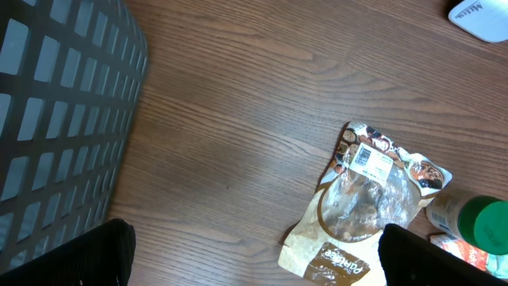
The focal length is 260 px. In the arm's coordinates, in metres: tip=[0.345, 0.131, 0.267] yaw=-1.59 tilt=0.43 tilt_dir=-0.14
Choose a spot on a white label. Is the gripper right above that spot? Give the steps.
White label: pixel (371, 164)
Where the gripper would land: (243, 161)
Gap right in the image ≈ 0.171 m
Gap up in the image ≈ 0.002 m
Image right, in the arm's axes = (cos(yaw), sin(yaw)) = (cos(-1.59), sin(-1.59)) = (-0.019, -1.000)
Image up, in the arm's axes = (-sin(yaw), cos(yaw)) = (1.000, -0.019)
Move = gap right × image right + gap up × image up = 0.171 × (-0.019, -1.000) + 0.002 × (1.000, -0.019) = (-0.001, -0.171) m
New position = tip + move = (0.345, 0.131) + (-0.001, -0.171) = (0.344, -0.040) m
Length of the move = √((-0.001)² + (-0.171)²) = 0.171 m
Lined up (within 0.02 m)? 0.171 ≥ 0.02, so no
